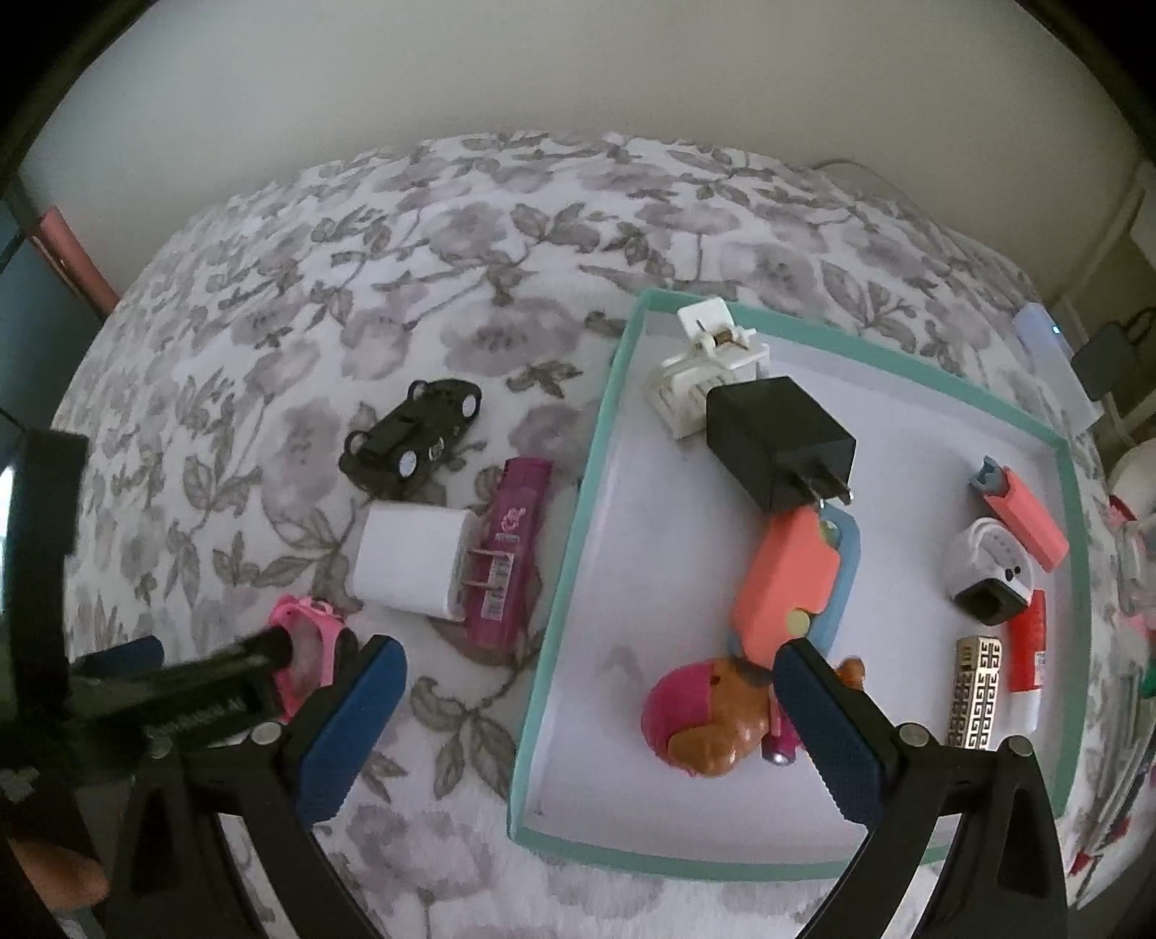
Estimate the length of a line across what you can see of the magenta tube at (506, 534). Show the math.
Actual span: about 8.1 cm
Opposite edges: (488, 651), (519, 457)
Span in pixels = sqrt((519 - 488)^2 + (651 - 457)^2) = 196 px
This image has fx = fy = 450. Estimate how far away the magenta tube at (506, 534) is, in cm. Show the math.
Distance from the camera = focal length * actual span / span in pixels = 450 * 8.1 / 196 = 18.6 cm
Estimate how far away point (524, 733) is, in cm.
12.9
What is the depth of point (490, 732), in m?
0.16
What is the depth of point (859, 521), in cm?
17.5
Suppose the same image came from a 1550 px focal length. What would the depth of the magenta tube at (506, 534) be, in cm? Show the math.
Distance from the camera = focal length * actual span / span in pixels = 1550 * 8.1 / 196 = 64.1 cm
